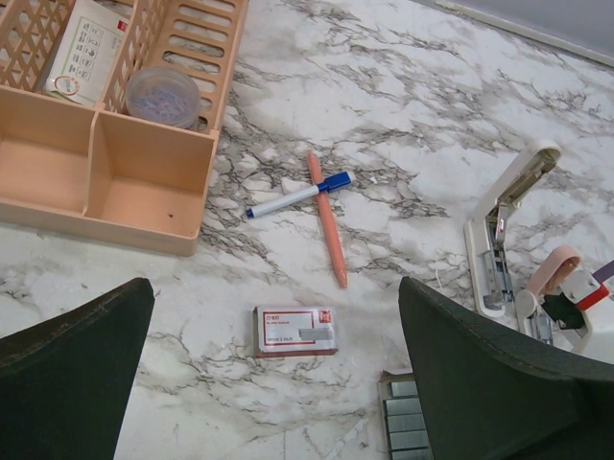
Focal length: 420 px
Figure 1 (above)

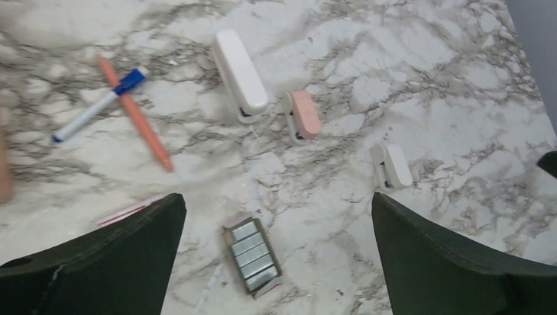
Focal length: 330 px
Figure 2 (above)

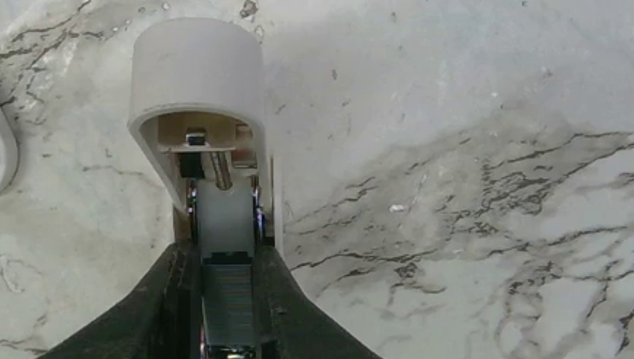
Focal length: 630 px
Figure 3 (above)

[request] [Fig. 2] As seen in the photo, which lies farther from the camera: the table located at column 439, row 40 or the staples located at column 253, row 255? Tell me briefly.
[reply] Looks like the table.
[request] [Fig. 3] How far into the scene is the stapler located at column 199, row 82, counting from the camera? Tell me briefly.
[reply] 0.097 m from the camera.
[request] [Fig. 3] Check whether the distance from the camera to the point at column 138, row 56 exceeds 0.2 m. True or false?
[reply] False
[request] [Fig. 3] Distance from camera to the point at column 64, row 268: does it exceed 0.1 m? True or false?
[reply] True
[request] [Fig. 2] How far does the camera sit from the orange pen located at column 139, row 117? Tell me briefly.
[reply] Maybe 0.346 m.
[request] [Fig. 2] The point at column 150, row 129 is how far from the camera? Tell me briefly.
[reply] About 0.351 m from the camera.
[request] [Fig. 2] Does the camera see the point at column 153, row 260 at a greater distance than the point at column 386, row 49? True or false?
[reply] False
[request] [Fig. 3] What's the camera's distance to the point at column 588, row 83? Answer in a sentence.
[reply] I'd say 0.168 m.
